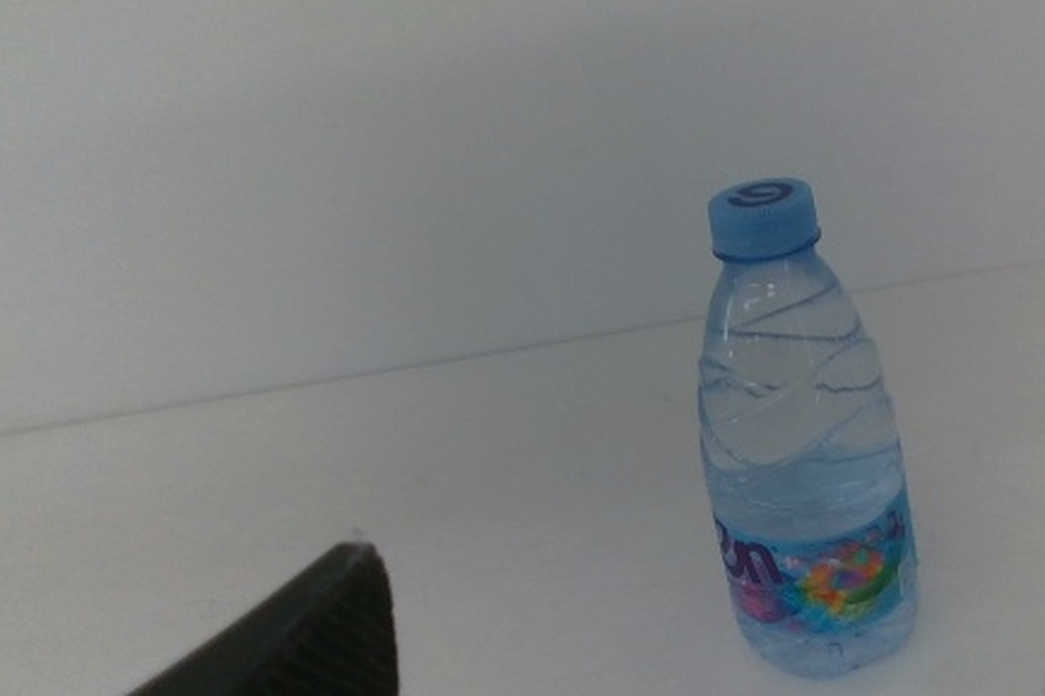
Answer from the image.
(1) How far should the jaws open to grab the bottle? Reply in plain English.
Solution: The estimated width of the bottle is 62 millimeters.
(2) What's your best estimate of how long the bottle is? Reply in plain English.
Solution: In the real world, the longest dimension of the bottle is about 167 millimeters.
